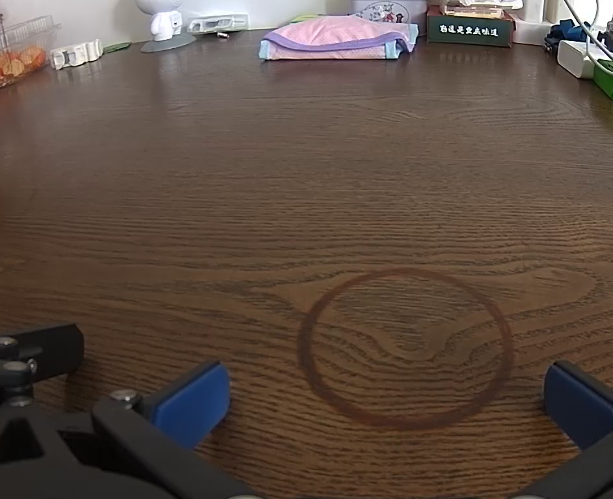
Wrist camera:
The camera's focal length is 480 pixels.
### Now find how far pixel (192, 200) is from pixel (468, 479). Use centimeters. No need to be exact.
Approx. 20 cm

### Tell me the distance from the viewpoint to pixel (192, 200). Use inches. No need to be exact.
Approx. 10 in

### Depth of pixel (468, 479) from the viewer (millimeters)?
Approx. 121 mm

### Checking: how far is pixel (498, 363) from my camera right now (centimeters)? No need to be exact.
Approx. 15 cm

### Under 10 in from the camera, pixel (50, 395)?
Yep

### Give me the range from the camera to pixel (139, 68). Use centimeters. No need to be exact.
Approx. 55 cm

